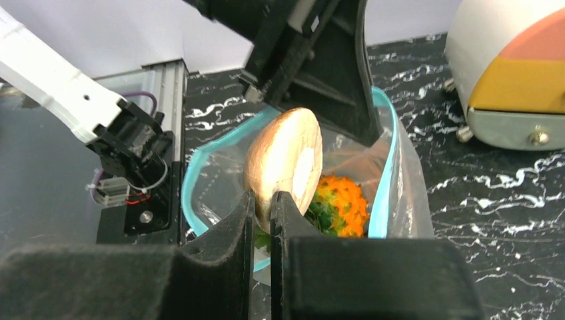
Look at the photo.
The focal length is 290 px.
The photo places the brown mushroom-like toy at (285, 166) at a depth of fourteen centimetres.
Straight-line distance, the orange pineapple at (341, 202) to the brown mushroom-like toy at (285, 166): twenty centimetres.
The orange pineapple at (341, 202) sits thirty-three centimetres from the camera.
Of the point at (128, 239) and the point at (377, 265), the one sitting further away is the point at (128, 239).
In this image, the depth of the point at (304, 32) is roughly fifteen centimetres.
